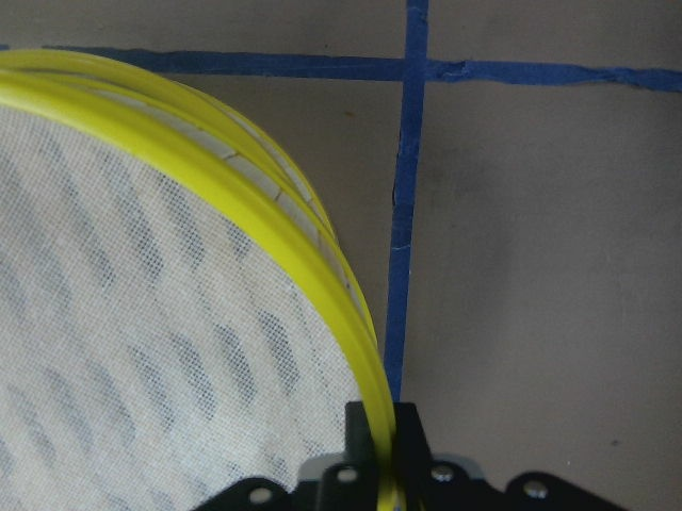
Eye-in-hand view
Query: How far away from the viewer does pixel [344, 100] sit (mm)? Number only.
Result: 230
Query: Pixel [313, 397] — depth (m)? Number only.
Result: 0.164
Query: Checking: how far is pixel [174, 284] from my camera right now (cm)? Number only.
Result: 15.7
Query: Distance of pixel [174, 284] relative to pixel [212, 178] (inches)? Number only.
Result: 2.2
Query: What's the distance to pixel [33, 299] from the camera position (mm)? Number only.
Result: 162
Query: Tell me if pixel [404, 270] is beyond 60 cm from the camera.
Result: no
